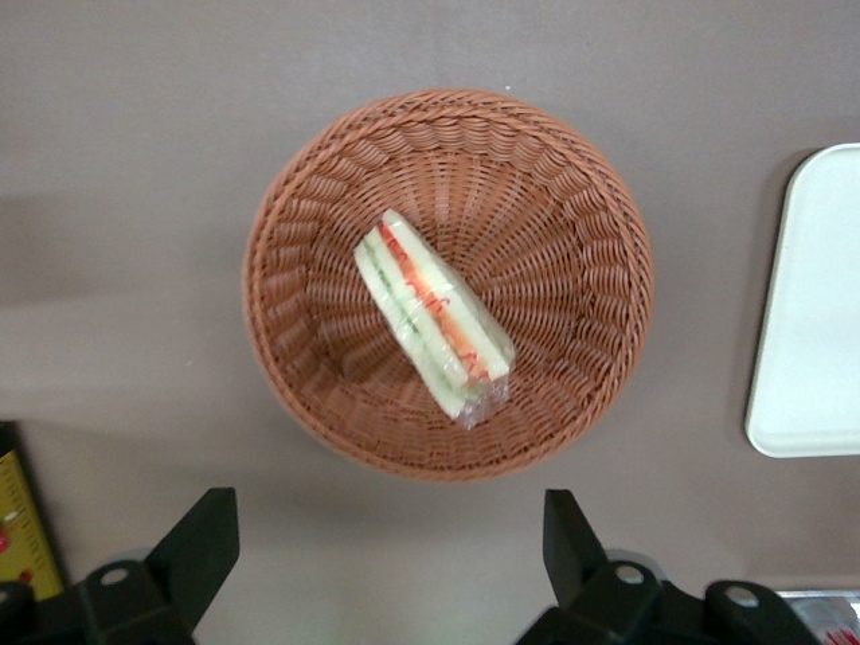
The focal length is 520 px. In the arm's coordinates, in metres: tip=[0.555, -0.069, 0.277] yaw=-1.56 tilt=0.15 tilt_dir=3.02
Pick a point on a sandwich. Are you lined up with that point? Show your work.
Sandwich: at (433, 321)
Where the gripper would land: (418, 322)
Offset right in the image ≈ 0.009 m
Offset up in the image ≈ 0.001 m
Image right, in the arm's axes = (cos(yaw), sin(yaw)) = (cos(-1.56), sin(-1.56)) = (0.011, -1.000)
Image up, in the arm's axes = (-sin(yaw), cos(yaw)) = (1.000, 0.011)
Move = offset right * image right + offset up * image up = 0.009 * (0.011, -1.000) + 0.001 * (1.000, 0.011) = (0.001, -0.009) m
Goal = tip + move = (0.555, -0.069) + (0.001, -0.009) = (0.556, -0.078) m
Distance to move = sqrt(0.001^2 + (-0.009)^2) = 0.009 m
Lined up (within 0.02 m)? 0.009 < 0.02, so yes
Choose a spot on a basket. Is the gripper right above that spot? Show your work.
Basket: at (309, 363)
Where the gripper would land: (418, 322)
Offset right in the image ≈ -0.092 m
Offset up in the image ≈ -0.056 m
Image right, in the arm's axes = (cos(yaw), sin(yaw)) = (cos(-1.56), sin(-1.56)) = (0.011, -1.000)
Image up, in the arm's axes = (-sin(yaw), cos(yaw)) = (1.000, 0.011)
Move = offset right * image right + offset up * image up = -0.092 * (0.011, -1.000) + (-0.056) * (1.000, 0.011) = (-0.057, 0.091) m
Goal = tip + move = (0.555, -0.069) + (-0.057, 0.091) = (0.498, 0.022) m
Distance to move = sqrt((-0.057)^2 + 0.091^2) = 0.107 m
Lined up (within 0.02 m)? 0.107 >= 0.02, so no
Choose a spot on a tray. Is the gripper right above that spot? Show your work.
Tray: at (812, 309)
Where the gripper would land: (418, 322)
Offset right in the image ≈ 0.321 m
Offset up in the image ≈ -0.020 m, ignoring height (the point only appears above the landing spot because of the viewpoint)
Image right, in the arm's axes = (cos(yaw), sin(yaw)) = (cos(-1.56), sin(-1.56)) = (0.011, -1.000)
Image up, in the arm's axes = (-sin(yaw), cos(yaw)) = (1.000, 0.011)
Move = offset right * image right + offset up * image up = 0.321 * (0.011, -1.000) + (-0.020) * (1.000, 0.011) = (-0.016, -0.321) m
Goal = tip + move = (0.555, -0.069) + (-0.016, -0.321) = (0.539, -0.390) m
Distance to move = sqrt((-0.016)^2 + (-0.321)^2) = 0.321 m
Lined up (within 0.02 m)? 0.321 >= 0.02, so no
